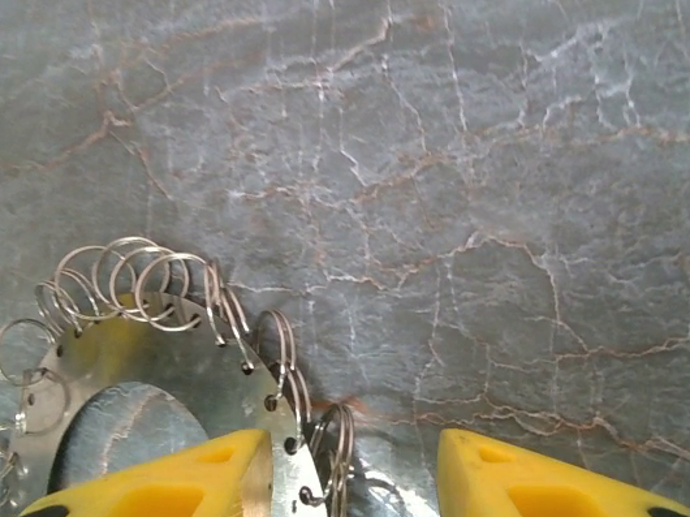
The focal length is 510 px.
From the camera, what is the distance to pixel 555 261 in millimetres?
104

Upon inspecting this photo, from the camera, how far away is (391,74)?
12.6 centimetres

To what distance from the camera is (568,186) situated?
0.340 feet

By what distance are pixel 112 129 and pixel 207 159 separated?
47 mm

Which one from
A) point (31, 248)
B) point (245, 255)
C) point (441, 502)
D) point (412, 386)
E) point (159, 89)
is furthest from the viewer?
point (31, 248)

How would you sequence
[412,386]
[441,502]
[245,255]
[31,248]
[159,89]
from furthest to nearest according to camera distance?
[31,248] → [159,89] → [245,255] → [412,386] → [441,502]

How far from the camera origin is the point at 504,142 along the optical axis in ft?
0.363

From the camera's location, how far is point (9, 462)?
0.182 meters

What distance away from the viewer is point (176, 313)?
0.149 meters

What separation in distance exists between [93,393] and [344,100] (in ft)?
0.399

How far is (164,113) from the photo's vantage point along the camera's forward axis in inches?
6.46

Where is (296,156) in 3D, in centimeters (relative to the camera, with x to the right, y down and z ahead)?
(-1.3, -2.7, 13.7)

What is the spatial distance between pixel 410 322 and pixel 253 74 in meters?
0.085

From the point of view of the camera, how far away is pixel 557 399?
0.101 metres

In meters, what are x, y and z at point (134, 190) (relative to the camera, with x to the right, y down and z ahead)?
(-0.069, -0.022, 0.168)

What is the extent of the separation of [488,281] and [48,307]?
159 millimetres

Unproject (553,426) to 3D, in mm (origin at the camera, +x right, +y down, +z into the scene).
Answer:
(42, 34, 101)

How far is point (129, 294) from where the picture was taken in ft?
0.527

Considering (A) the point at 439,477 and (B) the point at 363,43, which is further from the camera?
(B) the point at 363,43

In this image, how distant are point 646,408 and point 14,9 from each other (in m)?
0.264

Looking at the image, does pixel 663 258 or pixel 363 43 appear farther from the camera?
pixel 363 43

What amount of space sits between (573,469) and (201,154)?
12.8cm

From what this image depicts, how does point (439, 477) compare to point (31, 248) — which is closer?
point (439, 477)
